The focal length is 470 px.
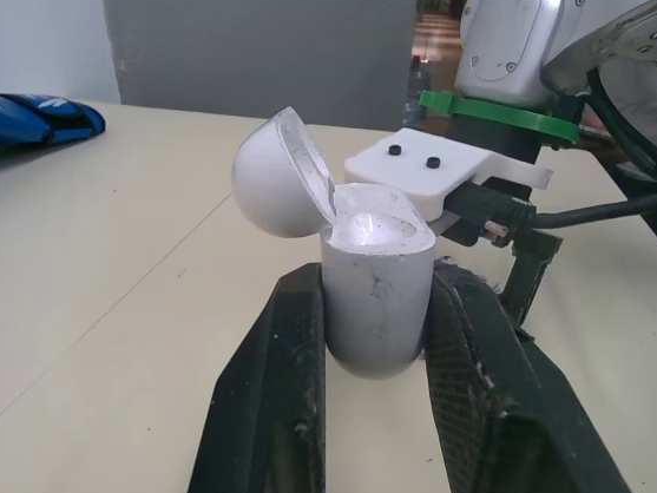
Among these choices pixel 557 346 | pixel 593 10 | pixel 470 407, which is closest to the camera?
pixel 470 407

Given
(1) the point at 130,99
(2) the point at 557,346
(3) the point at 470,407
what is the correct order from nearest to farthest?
1. (3) the point at 470,407
2. (2) the point at 557,346
3. (1) the point at 130,99

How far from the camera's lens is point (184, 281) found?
296mm

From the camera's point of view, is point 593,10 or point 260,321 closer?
point 260,321

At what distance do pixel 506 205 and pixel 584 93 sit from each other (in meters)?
0.075

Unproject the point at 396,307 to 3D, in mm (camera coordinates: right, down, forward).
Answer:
(11, 10, 78)

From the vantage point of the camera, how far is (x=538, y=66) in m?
0.191

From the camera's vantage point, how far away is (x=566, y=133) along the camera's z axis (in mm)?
197

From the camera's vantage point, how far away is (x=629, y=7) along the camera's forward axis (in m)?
0.169

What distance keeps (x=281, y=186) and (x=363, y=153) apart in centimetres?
11.8

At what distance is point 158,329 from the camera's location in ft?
0.840

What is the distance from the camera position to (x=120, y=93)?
2.750ft

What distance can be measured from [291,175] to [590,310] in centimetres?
26.5

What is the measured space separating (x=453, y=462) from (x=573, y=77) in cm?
18.4

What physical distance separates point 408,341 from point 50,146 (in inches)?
22.20

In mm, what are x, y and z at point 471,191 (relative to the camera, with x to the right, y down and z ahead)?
(56, -22, 181)

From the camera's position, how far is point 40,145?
52.6cm

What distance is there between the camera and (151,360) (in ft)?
0.771

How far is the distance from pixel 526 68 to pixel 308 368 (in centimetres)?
18.0

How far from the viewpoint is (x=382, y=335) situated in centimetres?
8.0

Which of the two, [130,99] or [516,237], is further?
[130,99]

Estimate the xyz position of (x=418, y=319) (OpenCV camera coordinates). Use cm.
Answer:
(1.6, 1.3, 8.1)
